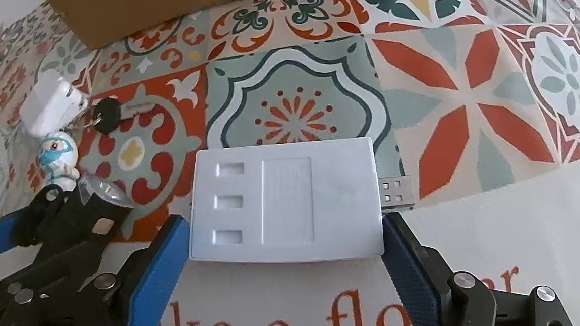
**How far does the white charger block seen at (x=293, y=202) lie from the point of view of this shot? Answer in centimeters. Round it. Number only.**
11

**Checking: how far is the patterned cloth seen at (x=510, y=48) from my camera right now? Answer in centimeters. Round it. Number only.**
15

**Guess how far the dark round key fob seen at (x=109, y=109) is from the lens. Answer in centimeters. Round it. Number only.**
17

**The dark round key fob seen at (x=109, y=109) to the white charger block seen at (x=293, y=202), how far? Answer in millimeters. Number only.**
130

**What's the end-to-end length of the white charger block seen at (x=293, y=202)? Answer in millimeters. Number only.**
74

